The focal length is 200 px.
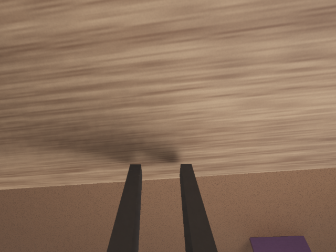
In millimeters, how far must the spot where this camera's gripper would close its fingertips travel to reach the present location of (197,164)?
28

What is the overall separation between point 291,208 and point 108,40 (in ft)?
6.966

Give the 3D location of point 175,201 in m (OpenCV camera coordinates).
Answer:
(0.057, 0.639, 1.658)

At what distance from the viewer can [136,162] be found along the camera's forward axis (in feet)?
0.451

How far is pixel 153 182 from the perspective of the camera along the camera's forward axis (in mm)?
1463

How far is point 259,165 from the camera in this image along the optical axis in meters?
0.142

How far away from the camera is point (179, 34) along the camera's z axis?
0.270ft

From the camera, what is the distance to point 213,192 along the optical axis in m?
1.565

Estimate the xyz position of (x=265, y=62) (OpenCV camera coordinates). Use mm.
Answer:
(44, -29, 92)

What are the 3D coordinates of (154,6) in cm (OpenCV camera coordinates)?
(-0.5, -4.6, 7.5)

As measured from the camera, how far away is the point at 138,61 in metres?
0.089

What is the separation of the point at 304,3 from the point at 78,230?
8.178ft

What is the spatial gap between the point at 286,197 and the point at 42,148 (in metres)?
1.908

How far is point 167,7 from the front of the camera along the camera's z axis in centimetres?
7.6

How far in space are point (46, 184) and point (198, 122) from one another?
5.20 inches

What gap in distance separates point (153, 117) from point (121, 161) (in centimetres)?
4.6

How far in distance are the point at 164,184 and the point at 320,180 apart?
1.131 metres

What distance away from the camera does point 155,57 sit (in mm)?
89

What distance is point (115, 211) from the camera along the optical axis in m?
1.760
